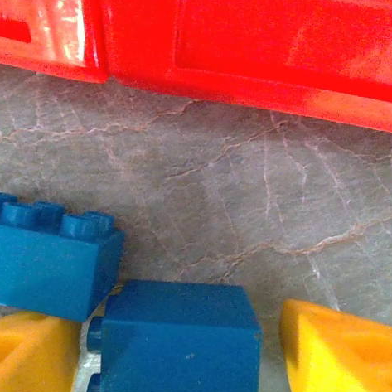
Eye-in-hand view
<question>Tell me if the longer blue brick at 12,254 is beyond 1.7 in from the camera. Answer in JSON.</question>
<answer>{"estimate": true}</answer>
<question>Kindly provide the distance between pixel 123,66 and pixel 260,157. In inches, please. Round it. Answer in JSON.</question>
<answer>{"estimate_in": 2}</answer>
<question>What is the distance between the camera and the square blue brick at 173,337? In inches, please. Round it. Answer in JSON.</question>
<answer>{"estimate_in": 3}</answer>
